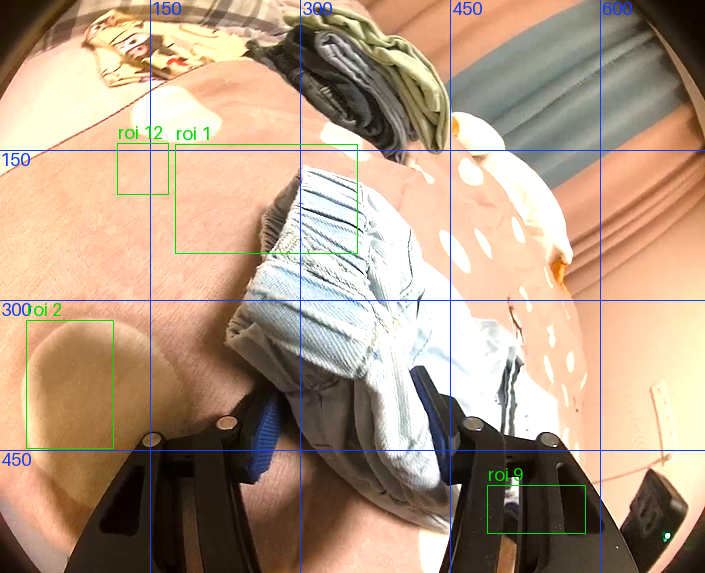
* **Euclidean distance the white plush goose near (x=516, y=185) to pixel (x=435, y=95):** 24.7 in
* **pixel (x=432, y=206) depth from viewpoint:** 14.2 in
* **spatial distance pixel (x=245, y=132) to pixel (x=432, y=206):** 10.9 in
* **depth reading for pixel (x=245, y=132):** 6.5 in
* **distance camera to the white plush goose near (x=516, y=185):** 27.3 in
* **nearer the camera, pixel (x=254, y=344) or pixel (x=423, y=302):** pixel (x=254, y=344)
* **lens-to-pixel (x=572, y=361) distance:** 27.0 in
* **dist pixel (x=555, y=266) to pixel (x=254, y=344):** 40.2 in
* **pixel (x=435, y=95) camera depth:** 9.7 in
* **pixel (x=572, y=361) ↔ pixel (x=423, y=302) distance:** 36.1 in
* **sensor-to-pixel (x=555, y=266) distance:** 30.0 in
